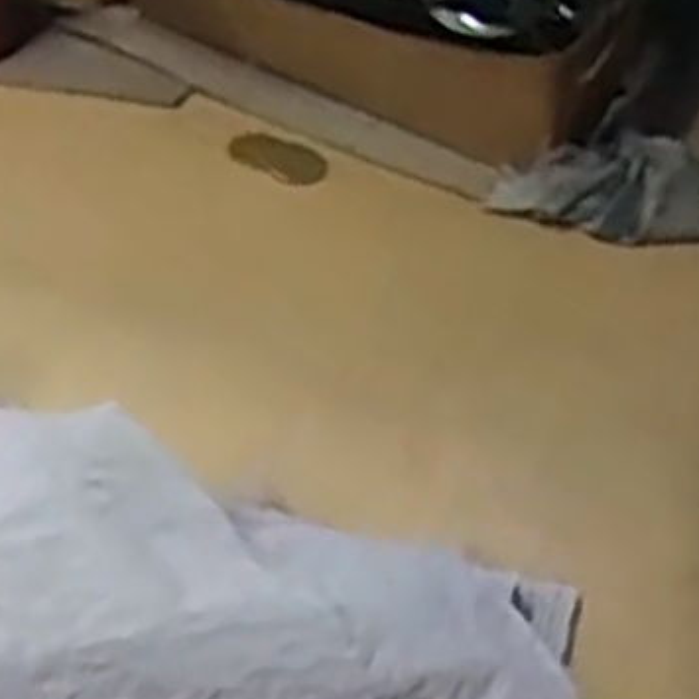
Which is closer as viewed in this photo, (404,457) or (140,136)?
(404,457)

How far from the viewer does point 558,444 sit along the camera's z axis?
49.3 cm

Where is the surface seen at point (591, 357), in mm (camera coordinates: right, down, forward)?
(86, 3, 528)

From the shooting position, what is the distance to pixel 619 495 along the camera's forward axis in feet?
1.55

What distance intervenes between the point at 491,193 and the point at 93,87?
0.606 ft

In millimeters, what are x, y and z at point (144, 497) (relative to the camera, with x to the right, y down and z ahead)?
(-52, 37, 361)

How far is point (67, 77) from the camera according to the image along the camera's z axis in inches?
25.40

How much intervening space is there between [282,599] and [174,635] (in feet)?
0.11

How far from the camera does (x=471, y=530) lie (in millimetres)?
463

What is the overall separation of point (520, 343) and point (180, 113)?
19.4cm

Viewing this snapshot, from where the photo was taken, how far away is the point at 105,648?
0.30m

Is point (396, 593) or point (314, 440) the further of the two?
point (314, 440)

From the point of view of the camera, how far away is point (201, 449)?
0.49 m

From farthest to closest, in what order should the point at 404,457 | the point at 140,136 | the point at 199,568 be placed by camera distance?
the point at 140,136
the point at 404,457
the point at 199,568

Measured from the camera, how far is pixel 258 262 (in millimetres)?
552

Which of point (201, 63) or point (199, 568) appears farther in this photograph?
point (201, 63)

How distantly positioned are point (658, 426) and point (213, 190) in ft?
0.66

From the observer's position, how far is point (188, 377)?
1.662 feet

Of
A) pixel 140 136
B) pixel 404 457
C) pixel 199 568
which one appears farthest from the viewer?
pixel 140 136

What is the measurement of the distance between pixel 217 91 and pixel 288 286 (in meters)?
0.14

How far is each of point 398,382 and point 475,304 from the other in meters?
0.05

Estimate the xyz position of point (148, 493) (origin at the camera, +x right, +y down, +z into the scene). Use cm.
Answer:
(-5.1, 3.7, 36.4)

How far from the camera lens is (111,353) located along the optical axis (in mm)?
516
